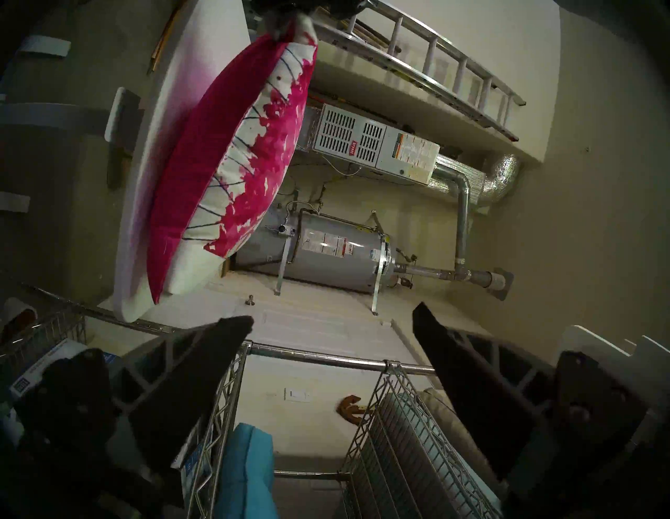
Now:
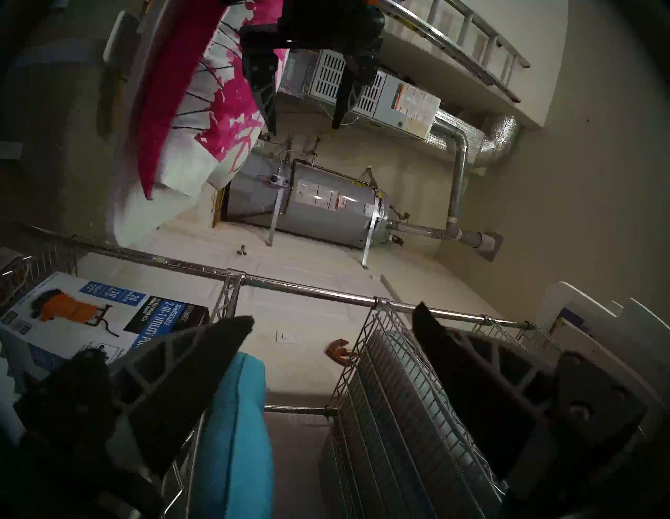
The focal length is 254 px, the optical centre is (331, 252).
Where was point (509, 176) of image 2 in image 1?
[513, 213]
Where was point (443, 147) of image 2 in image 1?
[445, 190]
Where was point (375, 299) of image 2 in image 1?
[385, 363]
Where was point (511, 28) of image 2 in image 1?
[505, 67]
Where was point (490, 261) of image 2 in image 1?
[502, 300]
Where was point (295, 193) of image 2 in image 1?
[302, 241]
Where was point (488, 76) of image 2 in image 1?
[485, 119]
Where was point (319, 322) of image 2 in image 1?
[329, 376]
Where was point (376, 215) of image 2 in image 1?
[383, 259]
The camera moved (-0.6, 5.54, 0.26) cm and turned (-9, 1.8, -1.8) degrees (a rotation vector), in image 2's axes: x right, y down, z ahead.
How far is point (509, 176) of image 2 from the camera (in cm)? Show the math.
Match in image 1: (513, 213)
Lens distortion: too large to triangulate
Estimated depth: about 237.5 cm
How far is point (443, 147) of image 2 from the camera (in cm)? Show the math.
Match in image 1: (445, 190)
Lens distortion: small
Without the rotation = (445, 190) rotated by (9, -1.8, 1.8) degrees = (444, 151)
Shift in y = 151 - 147 = 4 px, too small to triangulate
Estimated depth: about 222.8 cm
